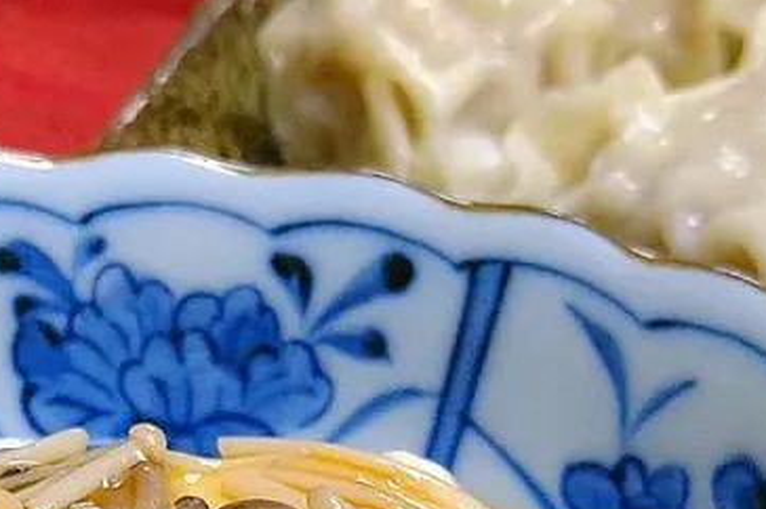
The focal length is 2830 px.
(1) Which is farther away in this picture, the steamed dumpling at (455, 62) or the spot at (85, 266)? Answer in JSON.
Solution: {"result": "steamed dumpling at (455, 62)"}
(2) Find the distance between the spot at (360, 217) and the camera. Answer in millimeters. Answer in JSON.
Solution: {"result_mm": 240}
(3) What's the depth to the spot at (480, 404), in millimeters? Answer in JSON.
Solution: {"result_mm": 241}
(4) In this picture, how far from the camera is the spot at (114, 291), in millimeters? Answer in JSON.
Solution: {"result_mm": 243}
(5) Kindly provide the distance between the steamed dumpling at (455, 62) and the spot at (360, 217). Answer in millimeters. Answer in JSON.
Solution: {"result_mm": 90}
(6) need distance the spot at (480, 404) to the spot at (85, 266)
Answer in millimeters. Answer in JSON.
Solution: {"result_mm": 36}
